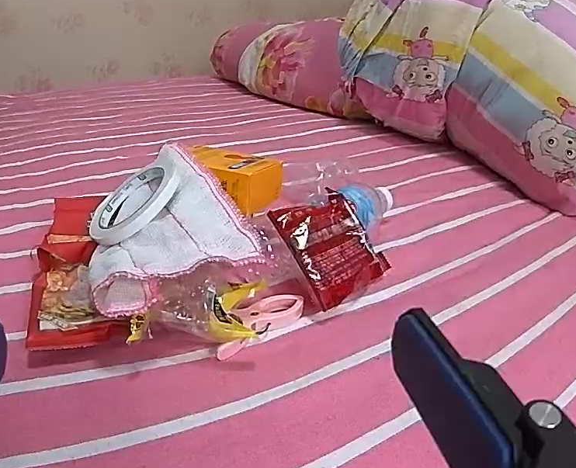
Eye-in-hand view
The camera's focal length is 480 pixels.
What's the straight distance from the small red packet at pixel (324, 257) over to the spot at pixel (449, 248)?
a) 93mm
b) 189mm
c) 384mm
b
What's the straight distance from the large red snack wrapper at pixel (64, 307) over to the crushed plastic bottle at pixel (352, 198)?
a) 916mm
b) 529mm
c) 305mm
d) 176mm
c
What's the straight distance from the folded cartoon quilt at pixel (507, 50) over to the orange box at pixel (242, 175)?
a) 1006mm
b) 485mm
b
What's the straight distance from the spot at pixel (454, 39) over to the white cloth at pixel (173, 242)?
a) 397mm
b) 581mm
b
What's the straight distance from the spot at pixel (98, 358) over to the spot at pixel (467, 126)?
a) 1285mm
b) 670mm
b
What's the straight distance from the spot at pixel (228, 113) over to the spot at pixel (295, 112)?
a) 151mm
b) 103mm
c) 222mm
a
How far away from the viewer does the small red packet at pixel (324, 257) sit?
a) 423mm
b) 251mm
a
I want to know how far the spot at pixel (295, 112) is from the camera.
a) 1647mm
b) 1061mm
b
